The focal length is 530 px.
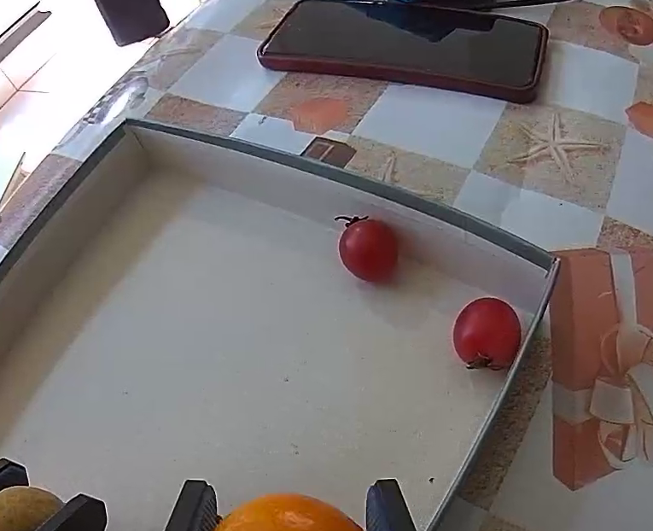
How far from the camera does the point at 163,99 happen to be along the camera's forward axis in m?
0.300

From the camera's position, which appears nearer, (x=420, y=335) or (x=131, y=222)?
(x=420, y=335)

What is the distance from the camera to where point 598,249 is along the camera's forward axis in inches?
7.65

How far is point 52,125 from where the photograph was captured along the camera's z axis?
4.412 feet

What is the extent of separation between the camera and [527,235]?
204mm

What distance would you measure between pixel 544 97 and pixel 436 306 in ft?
0.463

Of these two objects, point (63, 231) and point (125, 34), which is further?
point (125, 34)

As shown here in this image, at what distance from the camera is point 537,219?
0.208 meters

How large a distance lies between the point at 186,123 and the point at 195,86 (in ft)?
0.110

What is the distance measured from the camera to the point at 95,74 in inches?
56.98

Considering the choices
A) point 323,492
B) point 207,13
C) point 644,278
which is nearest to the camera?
point 323,492

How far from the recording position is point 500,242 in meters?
0.167

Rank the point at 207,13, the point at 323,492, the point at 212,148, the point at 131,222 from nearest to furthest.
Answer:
the point at 323,492, the point at 212,148, the point at 131,222, the point at 207,13

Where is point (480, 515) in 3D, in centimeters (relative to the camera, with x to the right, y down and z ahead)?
(5.0, 7.7, 14.9)

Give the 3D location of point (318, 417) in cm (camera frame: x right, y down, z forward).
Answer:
(-0.2, 5.2, 17.6)

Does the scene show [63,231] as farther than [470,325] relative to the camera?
Yes

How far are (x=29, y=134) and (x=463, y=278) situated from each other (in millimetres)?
1539

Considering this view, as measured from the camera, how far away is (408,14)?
297mm

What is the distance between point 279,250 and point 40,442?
0.428 ft

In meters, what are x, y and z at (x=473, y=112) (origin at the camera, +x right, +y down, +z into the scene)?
(0.074, -0.079, 0.252)

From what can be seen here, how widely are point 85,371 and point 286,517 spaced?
15.0 cm

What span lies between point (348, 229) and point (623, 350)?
4.40 inches

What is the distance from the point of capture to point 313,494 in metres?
0.161
